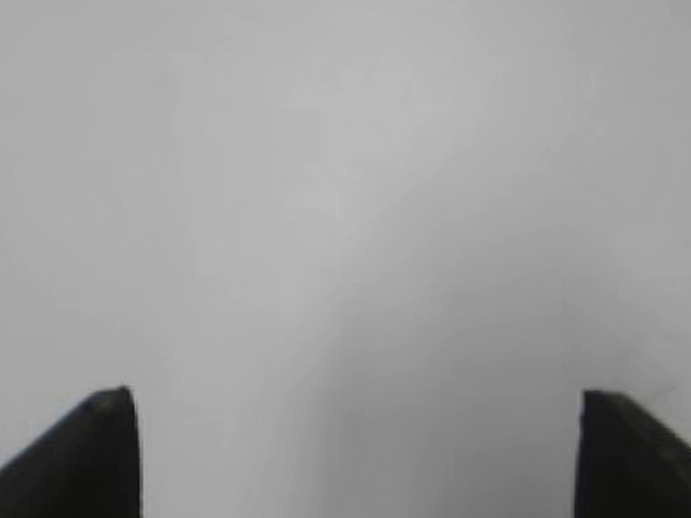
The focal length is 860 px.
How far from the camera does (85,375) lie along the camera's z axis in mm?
338

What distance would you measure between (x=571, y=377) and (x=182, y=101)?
0.180 m

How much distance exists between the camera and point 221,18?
0.333 metres

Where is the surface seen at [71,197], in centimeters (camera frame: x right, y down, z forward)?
(-10.7, -2.4, 33.9)

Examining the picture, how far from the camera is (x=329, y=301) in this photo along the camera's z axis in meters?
0.329

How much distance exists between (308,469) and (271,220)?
95mm

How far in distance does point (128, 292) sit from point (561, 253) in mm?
165

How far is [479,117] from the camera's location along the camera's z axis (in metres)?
0.323

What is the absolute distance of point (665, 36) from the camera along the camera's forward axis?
31.5 centimetres

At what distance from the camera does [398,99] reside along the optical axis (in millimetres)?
326

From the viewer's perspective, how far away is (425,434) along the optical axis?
0.325m

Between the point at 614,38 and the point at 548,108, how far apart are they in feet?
0.114

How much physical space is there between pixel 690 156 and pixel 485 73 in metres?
0.080

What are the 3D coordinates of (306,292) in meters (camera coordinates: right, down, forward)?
(-0.015, 0.013, 0.330)

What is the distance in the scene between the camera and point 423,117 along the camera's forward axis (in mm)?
325

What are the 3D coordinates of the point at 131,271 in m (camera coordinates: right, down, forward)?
(-0.083, 0.005, 0.337)

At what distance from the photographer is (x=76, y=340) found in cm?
33.9

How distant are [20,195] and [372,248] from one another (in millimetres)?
141
